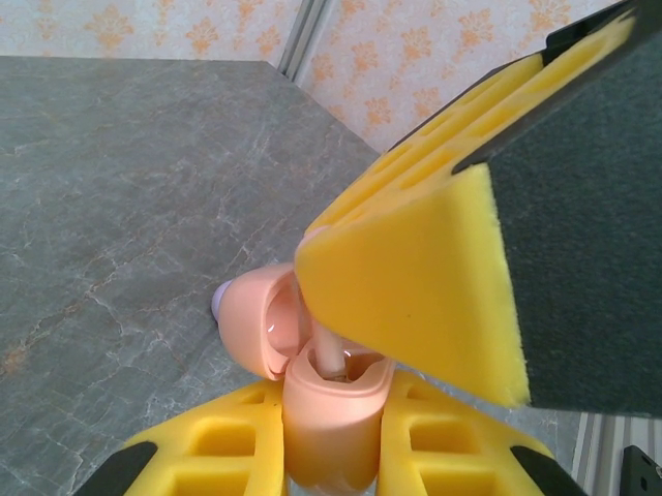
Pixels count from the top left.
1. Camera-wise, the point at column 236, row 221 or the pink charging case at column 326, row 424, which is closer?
the pink charging case at column 326, row 424
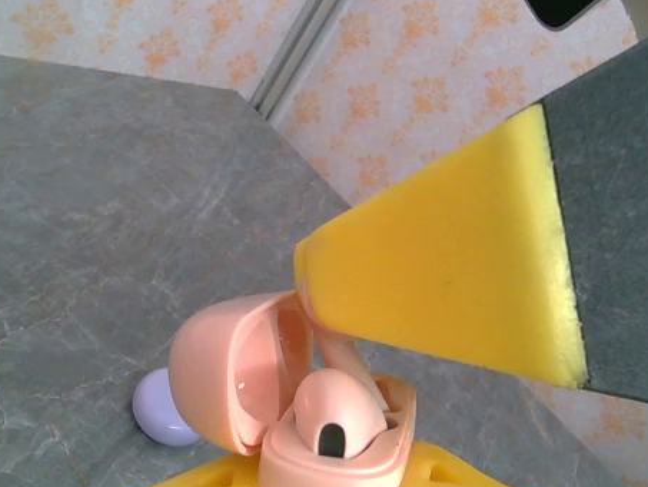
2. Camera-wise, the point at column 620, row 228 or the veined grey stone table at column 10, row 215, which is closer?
the point at column 620, row 228
